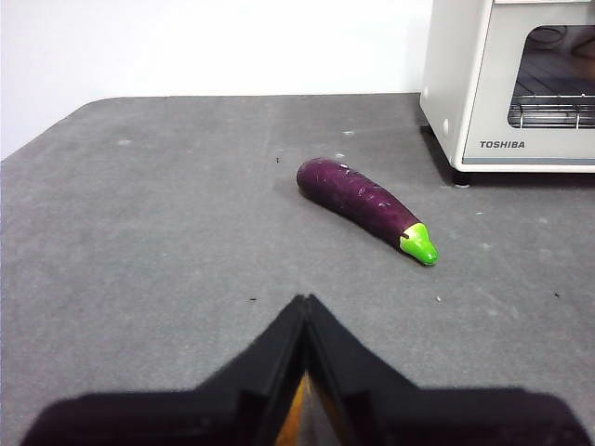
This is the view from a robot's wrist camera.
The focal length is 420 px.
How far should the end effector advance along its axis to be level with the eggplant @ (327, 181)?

0.274 m

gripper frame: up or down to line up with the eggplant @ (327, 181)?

Down

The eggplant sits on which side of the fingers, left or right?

Right

